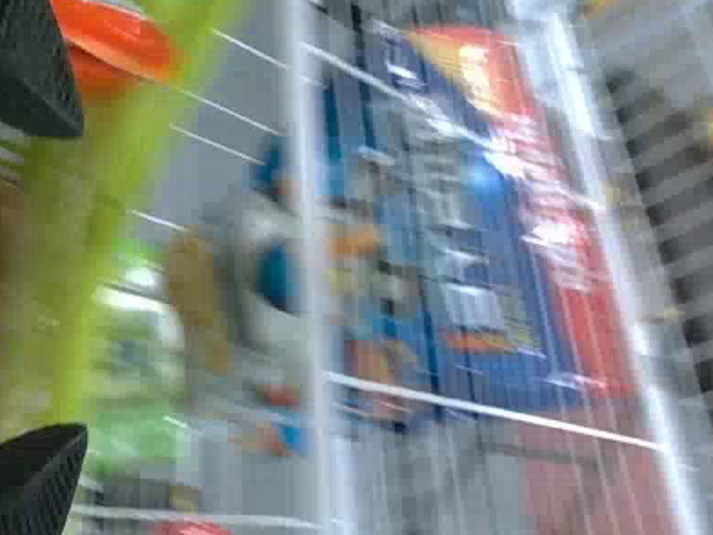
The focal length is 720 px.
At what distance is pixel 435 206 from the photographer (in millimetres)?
441

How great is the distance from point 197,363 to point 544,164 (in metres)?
0.27

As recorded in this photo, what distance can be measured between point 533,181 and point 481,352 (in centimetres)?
12.6

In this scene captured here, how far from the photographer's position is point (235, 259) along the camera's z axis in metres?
0.49

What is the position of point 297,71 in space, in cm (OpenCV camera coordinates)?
(-2.6, -8.4, 31.0)

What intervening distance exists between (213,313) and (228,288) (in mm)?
22

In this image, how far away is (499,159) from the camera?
461mm

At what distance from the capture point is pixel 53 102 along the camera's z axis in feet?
0.47

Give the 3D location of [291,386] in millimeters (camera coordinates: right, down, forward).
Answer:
(-41, 76, 453)

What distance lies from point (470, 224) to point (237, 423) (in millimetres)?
212

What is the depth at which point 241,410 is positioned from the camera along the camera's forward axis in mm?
479

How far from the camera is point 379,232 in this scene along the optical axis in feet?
1.47

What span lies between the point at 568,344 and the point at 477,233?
0.284 feet

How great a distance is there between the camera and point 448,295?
421 mm

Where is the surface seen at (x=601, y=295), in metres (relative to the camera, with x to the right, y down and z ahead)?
(0.154, 0.018, 0.451)

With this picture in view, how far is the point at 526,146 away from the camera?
0.48 metres

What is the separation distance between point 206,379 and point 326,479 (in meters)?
0.28

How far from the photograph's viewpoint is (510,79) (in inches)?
19.65
